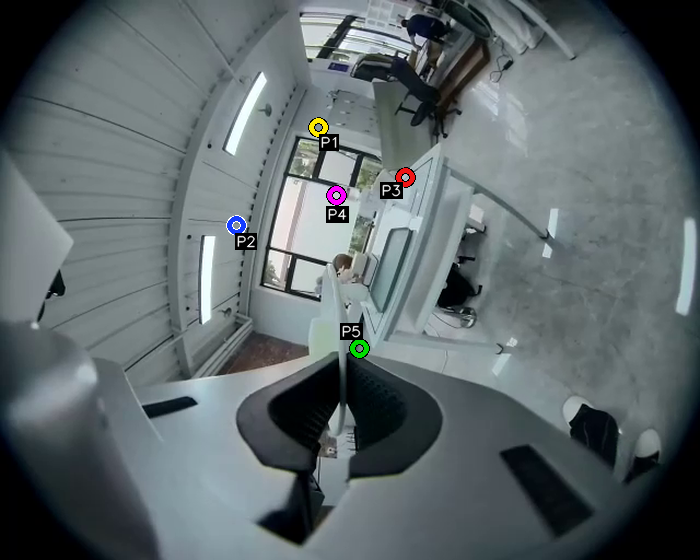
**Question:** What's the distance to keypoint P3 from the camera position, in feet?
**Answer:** 2.5 feet.

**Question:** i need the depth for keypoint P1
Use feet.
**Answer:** 8.8 feet.

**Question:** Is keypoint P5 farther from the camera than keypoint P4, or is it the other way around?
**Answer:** Keypoint P5.

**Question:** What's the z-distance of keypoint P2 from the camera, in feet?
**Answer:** 8.6 feet.

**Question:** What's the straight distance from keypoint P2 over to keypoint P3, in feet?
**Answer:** 9.9 feet.

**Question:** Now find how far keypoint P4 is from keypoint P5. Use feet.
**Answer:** 10.3 feet.

